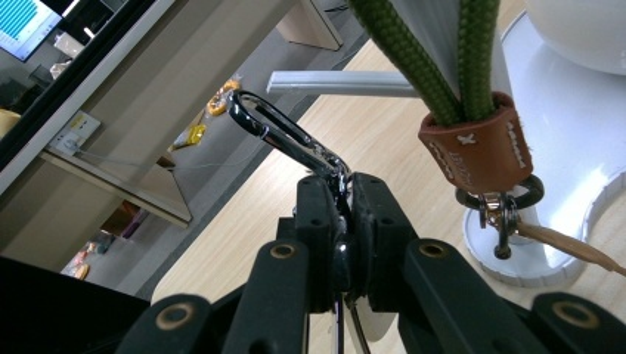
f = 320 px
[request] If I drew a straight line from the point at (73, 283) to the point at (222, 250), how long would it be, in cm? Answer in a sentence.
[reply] The straight-line distance between the point at (73, 283) and the point at (222, 250) is 98.2 cm.
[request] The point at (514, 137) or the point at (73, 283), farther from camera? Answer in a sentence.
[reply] Of the pair the point at (514, 137) and the point at (73, 283), the one farther out is the point at (73, 283).
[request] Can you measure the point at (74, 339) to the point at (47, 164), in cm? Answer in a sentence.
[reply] A string stretched from the point at (74, 339) to the point at (47, 164) would measure 63.4 cm.
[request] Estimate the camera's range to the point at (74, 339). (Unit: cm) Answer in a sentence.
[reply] The distance from the camera to the point at (74, 339) is 102.3 cm.
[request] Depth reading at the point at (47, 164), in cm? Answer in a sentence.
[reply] The camera's distance to the point at (47, 164) comes out to 118.4 cm.
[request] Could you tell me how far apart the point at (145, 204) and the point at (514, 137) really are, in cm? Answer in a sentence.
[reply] The point at (145, 204) and the point at (514, 137) are 157.3 cm apart.
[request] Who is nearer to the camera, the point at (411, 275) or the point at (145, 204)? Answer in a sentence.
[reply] Looking at the point at (411, 275) and the point at (145, 204), the camera sits closer to the point at (411, 275).
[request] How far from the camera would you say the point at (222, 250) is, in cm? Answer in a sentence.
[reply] The picture puts the point at (222, 250) at a depth of 33.3 cm.
